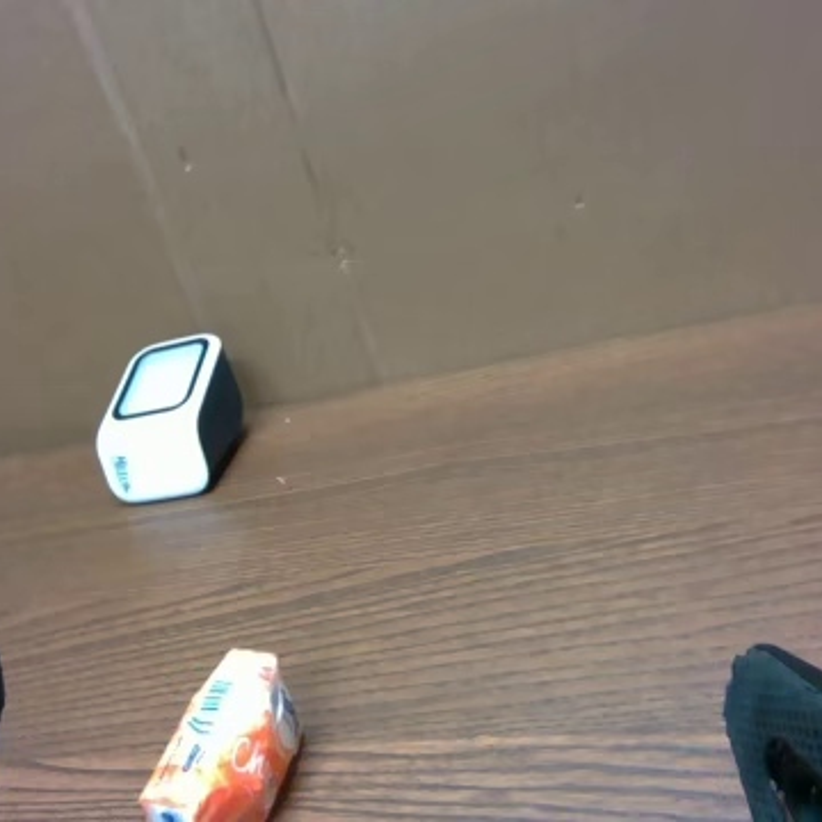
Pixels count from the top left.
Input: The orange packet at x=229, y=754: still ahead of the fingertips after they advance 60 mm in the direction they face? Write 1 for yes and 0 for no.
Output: 1
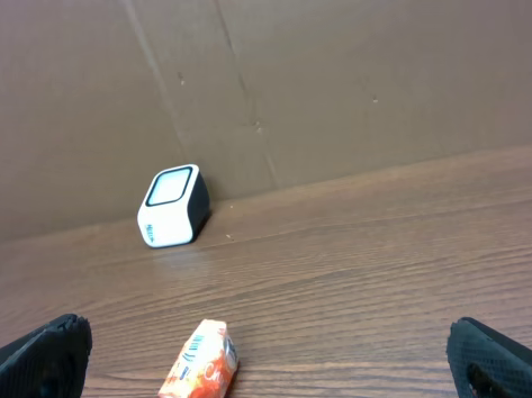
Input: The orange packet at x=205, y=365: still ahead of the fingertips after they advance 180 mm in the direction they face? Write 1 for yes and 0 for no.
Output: 0
